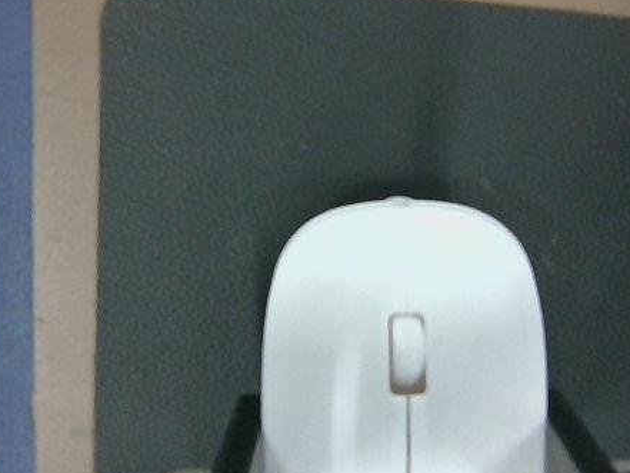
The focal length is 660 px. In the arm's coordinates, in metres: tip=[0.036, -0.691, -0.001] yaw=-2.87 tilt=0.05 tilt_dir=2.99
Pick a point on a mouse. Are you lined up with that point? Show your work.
Mouse: pixel (405, 375)
Spot straight below the gripper: (397, 425)
Offset right in the image ≈ -0.002 m
Offset up in the image ≈ 0.023 m
Image right, in the arm's axes = (cos(yaw), sin(yaw)) = (cos(-2.87), sin(-2.87)) = (-0.963, -0.268)
Image up, in the arm's axes = (-sin(yaw), cos(yaw)) = (0.268, -0.963)
Move = offset right * image right + offset up * image up = -0.002 * (-0.963, -0.268) + 0.023 * (0.268, -0.963) = (0.008, -0.022) m
Target = tip + move = (0.036, -0.691) + (0.008, -0.022) = (0.044, -0.713) m
Length of the move = sqrt(0.008^2 + (-0.022)^2) = 0.023 m
Lined up (within 0.02 m)? 0.023 >= 0.02, so no
